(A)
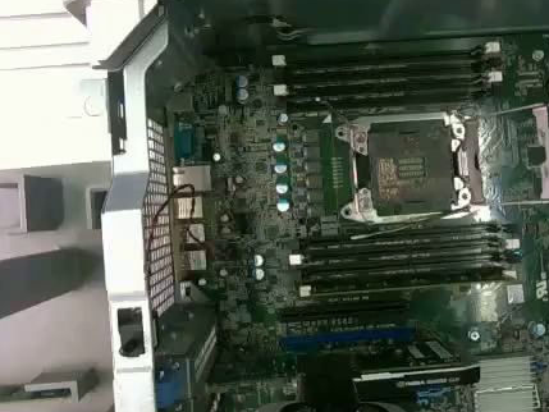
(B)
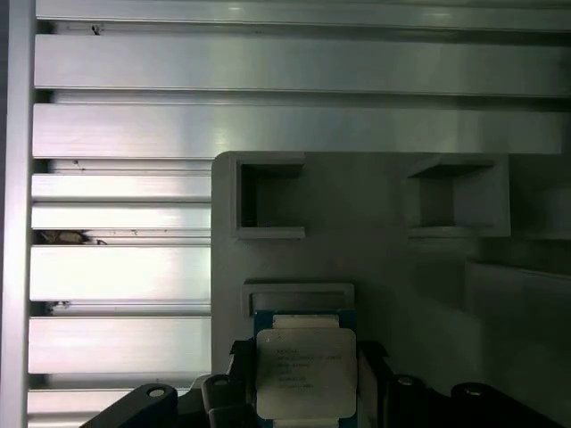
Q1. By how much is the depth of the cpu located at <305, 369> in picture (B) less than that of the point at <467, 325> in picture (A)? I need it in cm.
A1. 21.2 cm.

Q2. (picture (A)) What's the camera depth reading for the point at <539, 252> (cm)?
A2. 35.4 cm.

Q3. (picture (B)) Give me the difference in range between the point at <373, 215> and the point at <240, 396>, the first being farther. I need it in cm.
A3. 9.5 cm.

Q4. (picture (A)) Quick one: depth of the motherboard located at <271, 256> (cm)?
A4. 35.8 cm.

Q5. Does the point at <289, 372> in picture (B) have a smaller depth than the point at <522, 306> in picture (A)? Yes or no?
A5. Yes.

